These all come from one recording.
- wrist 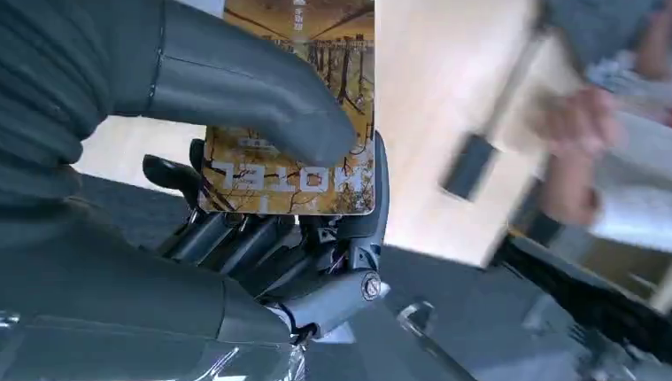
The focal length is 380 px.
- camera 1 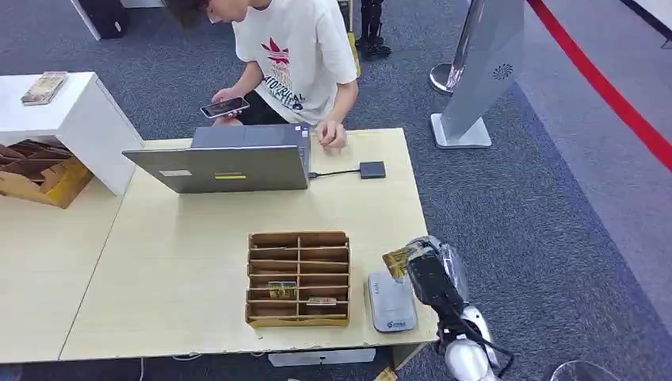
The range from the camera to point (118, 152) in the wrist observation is 23.3 cm.
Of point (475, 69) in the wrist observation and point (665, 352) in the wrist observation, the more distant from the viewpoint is point (665, 352) in the wrist observation.
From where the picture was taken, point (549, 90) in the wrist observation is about 48.8 cm away.
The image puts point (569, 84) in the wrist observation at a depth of 51.0 cm.
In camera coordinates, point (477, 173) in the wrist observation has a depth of 44.0 cm.
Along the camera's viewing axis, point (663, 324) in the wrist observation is 150.9 cm out.
